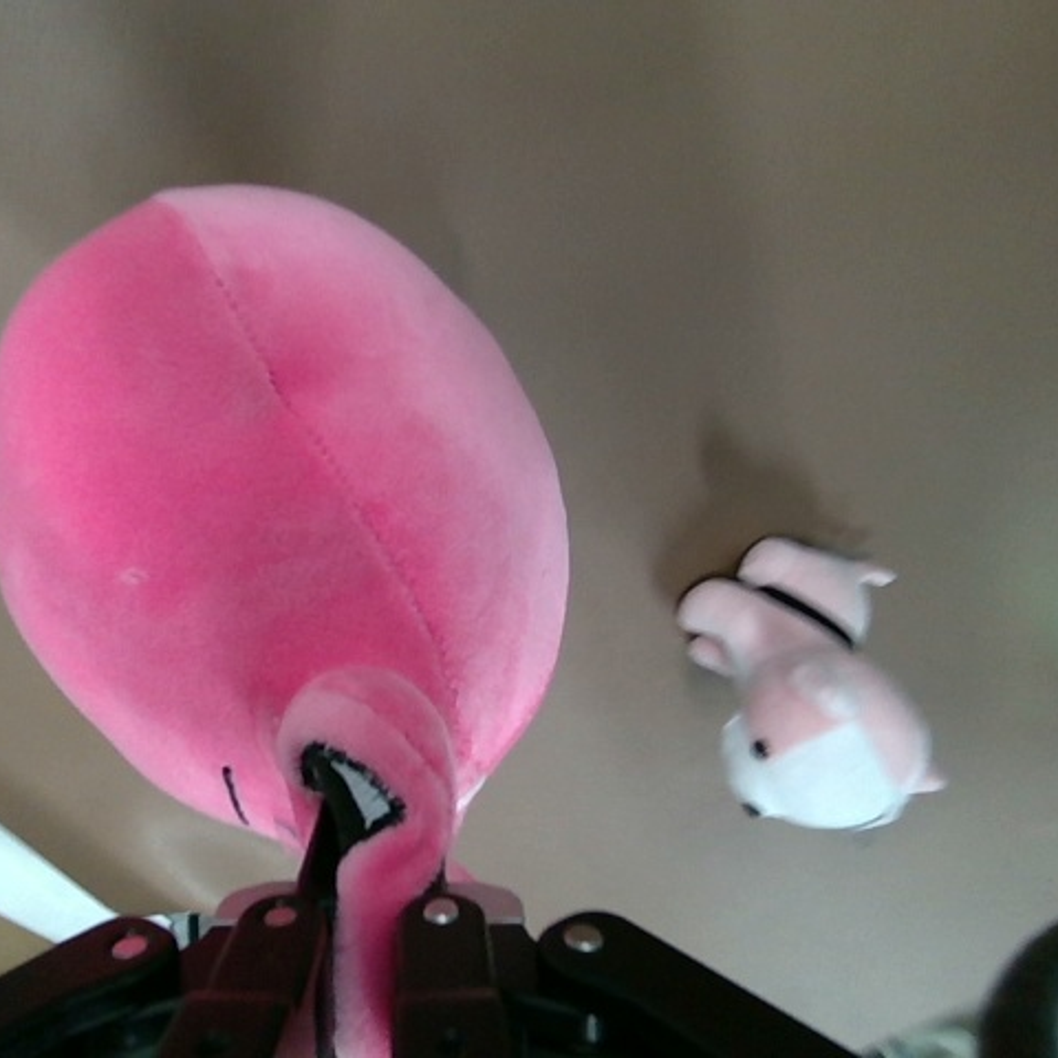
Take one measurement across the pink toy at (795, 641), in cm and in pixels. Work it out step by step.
True size ≈ 18.7 cm
Endpoints: (771, 538), (840, 827)
Size in the image = √((840 − 771)² + (827 − 538)²) = 297 px
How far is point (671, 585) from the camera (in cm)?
59.2
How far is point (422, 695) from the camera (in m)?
0.14
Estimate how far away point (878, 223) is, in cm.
46.0
